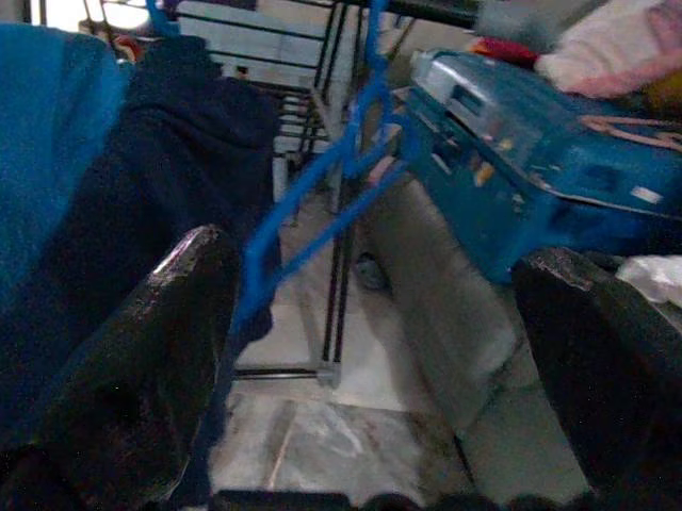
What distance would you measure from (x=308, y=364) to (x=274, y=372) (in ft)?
0.327

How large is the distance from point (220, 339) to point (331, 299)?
2.834 feet

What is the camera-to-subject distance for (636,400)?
6.4 cm

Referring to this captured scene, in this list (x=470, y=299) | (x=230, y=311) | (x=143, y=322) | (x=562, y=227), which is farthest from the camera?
(x=470, y=299)

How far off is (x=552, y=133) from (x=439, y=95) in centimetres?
37.0

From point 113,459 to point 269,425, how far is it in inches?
35.60

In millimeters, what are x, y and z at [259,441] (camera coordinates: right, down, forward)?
(-167, 386, 861)

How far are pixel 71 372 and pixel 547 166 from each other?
0.655 meters

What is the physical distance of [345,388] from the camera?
1.000 metres

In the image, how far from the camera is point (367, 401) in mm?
981

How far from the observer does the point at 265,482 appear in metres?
0.801

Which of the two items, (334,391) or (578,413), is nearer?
(578,413)

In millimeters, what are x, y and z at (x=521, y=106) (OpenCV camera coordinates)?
(290, -232, 698)

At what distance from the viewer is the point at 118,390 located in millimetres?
59

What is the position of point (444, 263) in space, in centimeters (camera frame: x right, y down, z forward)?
(20.7, 2.9, 87.4)

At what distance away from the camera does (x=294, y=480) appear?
81.2cm

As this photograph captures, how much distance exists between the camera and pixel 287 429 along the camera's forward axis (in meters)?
0.892

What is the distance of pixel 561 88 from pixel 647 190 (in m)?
0.275

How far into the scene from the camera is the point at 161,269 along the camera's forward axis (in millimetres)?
74

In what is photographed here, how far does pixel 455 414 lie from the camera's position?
34.61 inches

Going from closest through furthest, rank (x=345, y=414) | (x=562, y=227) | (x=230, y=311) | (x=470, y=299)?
(x=230, y=311) → (x=562, y=227) → (x=470, y=299) → (x=345, y=414)

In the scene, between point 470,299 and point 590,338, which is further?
point 470,299

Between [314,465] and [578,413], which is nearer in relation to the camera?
[578,413]
